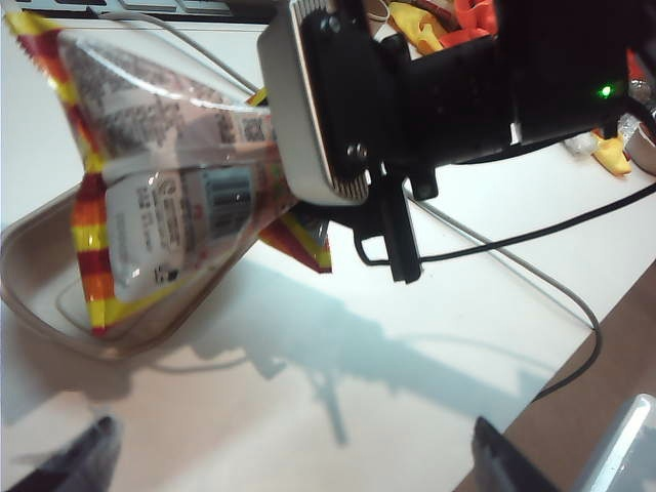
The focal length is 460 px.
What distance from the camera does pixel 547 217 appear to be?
25.52 inches

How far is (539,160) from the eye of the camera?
2.460 ft

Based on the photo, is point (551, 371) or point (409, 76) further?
point (551, 371)

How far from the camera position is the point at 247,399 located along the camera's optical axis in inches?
12.66

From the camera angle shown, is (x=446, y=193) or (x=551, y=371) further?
(x=446, y=193)

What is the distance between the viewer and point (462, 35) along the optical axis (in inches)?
32.65

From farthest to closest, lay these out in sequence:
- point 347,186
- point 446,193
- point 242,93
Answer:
1. point 446,193
2. point 242,93
3. point 347,186

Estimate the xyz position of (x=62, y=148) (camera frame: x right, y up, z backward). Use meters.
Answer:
(-0.224, 0.081, -0.381)

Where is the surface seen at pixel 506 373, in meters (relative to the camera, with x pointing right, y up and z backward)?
(0.159, -0.118, -0.438)

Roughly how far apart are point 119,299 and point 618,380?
1898 millimetres

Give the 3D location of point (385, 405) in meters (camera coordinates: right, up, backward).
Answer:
(0.038, -0.123, -0.364)

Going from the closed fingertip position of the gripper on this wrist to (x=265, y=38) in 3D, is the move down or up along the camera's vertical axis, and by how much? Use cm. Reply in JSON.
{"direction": "up", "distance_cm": 11.1}

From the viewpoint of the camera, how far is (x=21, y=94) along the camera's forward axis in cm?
39.6

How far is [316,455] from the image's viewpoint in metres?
0.318

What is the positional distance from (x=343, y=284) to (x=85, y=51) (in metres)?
0.276

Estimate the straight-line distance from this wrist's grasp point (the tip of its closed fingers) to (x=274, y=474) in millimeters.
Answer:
234

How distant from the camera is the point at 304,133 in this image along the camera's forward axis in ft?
0.540

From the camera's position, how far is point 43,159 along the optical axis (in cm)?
36.8

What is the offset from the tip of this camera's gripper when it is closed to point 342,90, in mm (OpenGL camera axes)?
(11, 94, -70)

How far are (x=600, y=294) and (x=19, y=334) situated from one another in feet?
1.973

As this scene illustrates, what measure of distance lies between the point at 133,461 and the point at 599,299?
1.768 ft

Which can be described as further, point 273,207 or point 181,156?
point 273,207

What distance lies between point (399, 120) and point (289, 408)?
0.214 m

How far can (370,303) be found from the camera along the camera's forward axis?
41.9cm

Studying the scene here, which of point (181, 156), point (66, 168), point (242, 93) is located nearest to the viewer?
point (181, 156)

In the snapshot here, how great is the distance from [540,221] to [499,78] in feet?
1.529

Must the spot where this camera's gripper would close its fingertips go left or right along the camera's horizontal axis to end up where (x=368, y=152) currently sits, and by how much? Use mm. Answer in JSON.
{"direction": "right", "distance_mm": 21}
